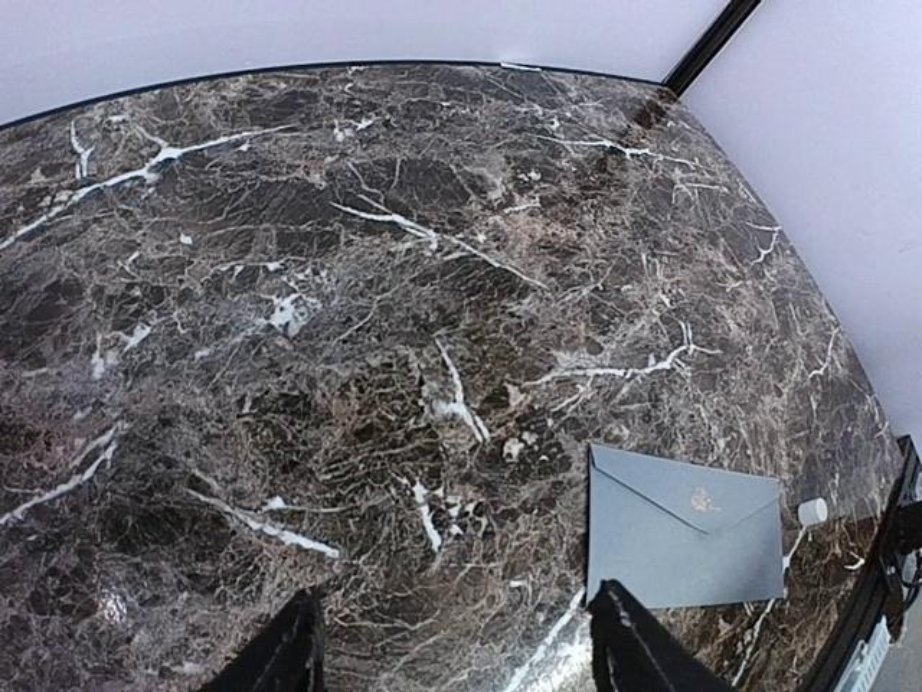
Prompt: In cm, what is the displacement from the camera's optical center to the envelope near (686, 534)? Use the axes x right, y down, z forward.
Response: (17.2, 13.4, 31.3)

